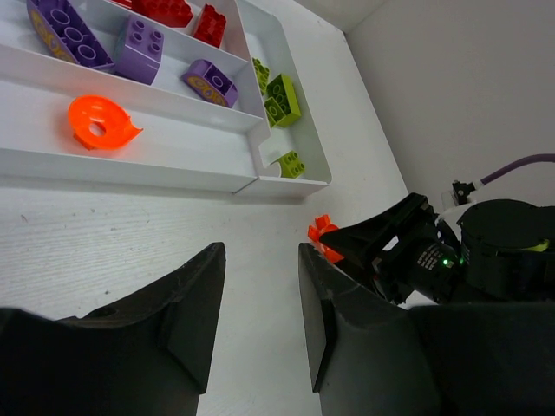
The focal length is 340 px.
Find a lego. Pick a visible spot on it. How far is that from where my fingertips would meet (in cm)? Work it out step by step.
Where the fingertips would meet: pixel (265, 249), depth ≈ 14.9 cm
Lego: pixel (58, 25), depth ≈ 26.3 cm
Ahead = object depth - fingertip depth = 26.3 - 14.9 = 11.4 cm
Right of the fingertips ≈ -16.7 cm
Down from the fingertips ≈ -16.3 cm
Distance = √(ahead² + right² + down²) = √(11.4² + (-16.7)² + (-16.3)²) = 26.0 cm
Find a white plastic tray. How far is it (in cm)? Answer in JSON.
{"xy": [195, 143], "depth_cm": 34.6}
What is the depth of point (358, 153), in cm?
61.9
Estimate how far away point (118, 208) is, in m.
0.269
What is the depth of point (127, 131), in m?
0.279
